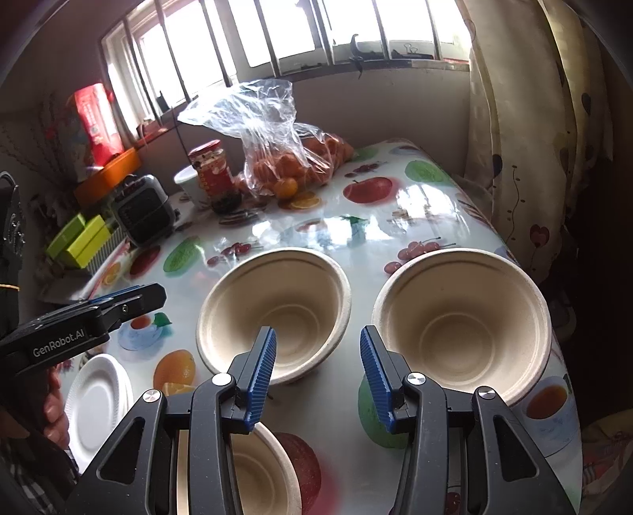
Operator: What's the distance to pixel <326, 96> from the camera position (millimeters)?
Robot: 490 millimeters
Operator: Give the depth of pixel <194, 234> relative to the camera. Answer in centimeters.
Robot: 41.0 centimeters
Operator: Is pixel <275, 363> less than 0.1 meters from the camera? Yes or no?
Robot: No
